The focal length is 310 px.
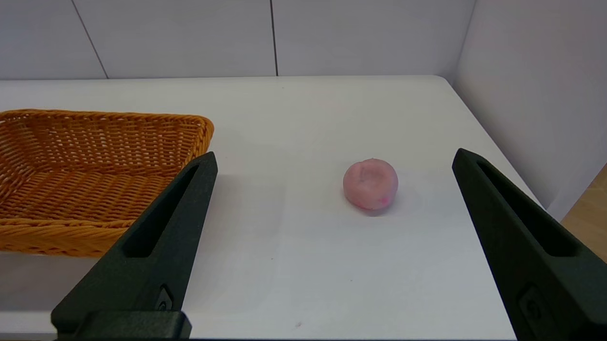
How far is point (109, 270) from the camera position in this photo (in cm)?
7.3

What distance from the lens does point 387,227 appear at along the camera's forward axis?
0.321m

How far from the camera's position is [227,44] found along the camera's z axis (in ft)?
2.027

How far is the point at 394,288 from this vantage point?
26.6cm

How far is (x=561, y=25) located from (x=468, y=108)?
0.720ft

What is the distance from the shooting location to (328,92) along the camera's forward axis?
0.589 metres

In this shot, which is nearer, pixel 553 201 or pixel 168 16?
pixel 553 201

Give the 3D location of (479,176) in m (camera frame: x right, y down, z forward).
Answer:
(0.060, 0.002, 0.104)

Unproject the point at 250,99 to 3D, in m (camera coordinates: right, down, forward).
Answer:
(-0.098, -0.132, 0.579)

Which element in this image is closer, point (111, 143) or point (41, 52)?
point (111, 143)

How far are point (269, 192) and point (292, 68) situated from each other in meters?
0.361

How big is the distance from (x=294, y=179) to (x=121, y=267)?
318mm

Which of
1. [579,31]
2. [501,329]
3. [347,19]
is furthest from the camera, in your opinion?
[347,19]

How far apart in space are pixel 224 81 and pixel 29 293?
48.8 cm

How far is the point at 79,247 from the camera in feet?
0.915

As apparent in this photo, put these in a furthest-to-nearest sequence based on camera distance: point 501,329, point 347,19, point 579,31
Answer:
point 347,19, point 579,31, point 501,329

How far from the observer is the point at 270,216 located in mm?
342

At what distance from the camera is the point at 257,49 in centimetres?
62.0

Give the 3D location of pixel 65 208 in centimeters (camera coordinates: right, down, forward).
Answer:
(-27.5, 4.4, 35.8)

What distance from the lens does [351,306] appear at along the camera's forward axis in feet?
0.840

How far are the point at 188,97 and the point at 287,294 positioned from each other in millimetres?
466

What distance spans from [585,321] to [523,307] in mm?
19
